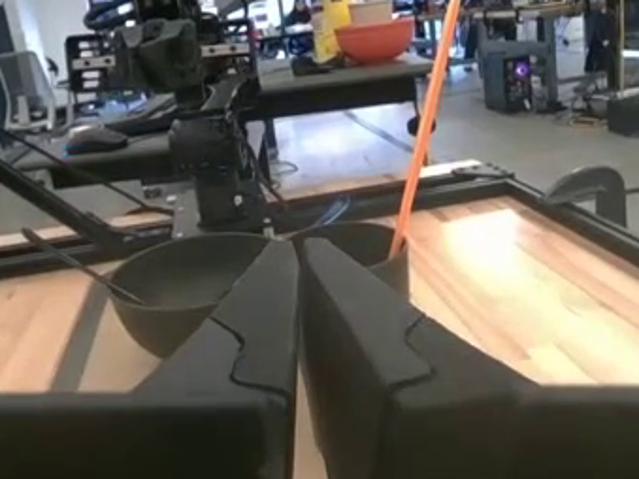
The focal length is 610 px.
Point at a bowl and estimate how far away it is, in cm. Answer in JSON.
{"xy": [374, 44], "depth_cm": 111.1}
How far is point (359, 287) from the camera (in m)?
0.083
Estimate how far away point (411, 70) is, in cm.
104.4
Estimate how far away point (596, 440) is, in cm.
3.5
